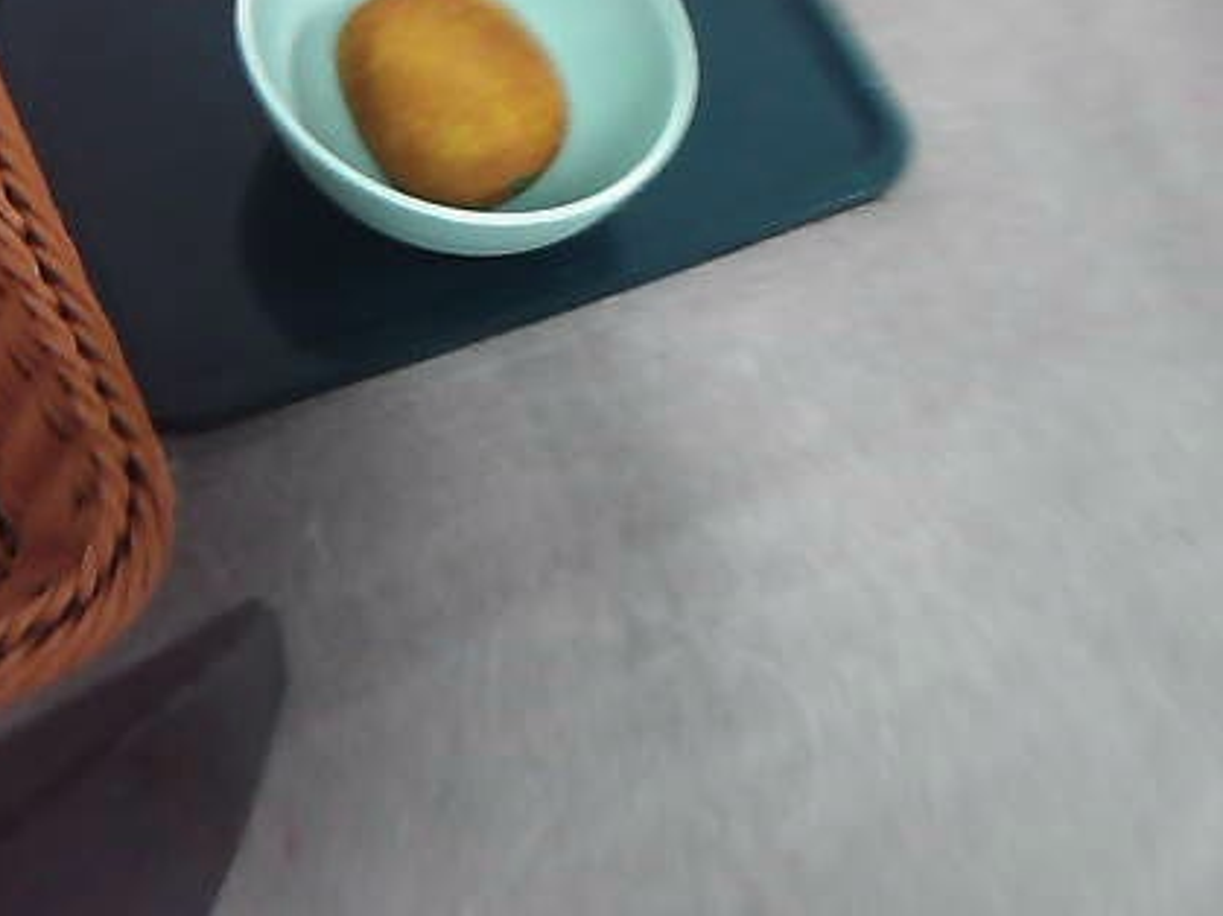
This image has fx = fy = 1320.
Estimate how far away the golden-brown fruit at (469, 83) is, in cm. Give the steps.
Actual size ~ 5.6 cm
Edge pixels: (363, 136), (541, 48)
Size in the image = sqrt((541 - 363)**2 + (136 - 48)**2) = 199 px
Depth = focal length * actual size / size in the image = 1320 * 5.6 / 199 = 37.1 cm
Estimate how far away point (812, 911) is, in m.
0.344
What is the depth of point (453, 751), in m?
0.335
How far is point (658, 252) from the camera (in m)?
0.418
